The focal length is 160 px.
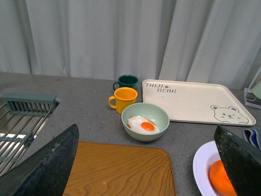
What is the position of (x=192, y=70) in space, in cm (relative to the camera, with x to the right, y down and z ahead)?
(26.7, -12.7, 69.8)

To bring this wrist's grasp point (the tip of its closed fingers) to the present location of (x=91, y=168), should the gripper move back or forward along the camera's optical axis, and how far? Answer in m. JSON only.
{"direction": "forward", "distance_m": 0.258}

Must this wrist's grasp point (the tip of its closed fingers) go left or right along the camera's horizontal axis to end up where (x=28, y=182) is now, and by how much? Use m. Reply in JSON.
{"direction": "left", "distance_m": 0.047}

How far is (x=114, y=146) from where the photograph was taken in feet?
1.363

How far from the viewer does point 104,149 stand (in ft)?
1.335

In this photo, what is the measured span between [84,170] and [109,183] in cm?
6.4

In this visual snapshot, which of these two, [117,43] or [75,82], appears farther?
[75,82]

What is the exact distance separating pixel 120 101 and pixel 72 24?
14.71 inches

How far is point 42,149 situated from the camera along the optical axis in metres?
0.074

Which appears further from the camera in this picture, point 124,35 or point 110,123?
point 124,35

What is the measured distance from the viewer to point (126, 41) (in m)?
0.655

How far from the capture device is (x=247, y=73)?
2.287 feet

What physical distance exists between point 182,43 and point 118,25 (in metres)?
0.260

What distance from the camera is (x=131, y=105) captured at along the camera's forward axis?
494mm

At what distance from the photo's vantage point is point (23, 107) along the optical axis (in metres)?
0.631

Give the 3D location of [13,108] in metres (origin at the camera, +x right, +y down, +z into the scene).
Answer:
(-0.457, 0.031, 0.630)

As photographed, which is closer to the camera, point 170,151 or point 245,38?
point 170,151

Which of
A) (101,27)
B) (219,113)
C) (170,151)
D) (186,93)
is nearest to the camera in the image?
(170,151)

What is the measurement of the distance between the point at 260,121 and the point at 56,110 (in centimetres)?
70.4

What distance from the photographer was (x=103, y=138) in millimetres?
449

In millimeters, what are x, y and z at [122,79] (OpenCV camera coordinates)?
(-31, -79, 627)

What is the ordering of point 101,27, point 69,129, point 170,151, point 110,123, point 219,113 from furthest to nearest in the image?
point 101,27, point 219,113, point 110,123, point 170,151, point 69,129

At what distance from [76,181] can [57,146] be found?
30.5 cm

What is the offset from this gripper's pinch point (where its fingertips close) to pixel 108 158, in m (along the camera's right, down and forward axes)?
(-0.062, 0.119, 0.282)

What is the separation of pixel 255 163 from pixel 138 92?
603 mm

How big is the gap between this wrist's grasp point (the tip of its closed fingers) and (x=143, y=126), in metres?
0.365

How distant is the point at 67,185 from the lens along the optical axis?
12.82 inches
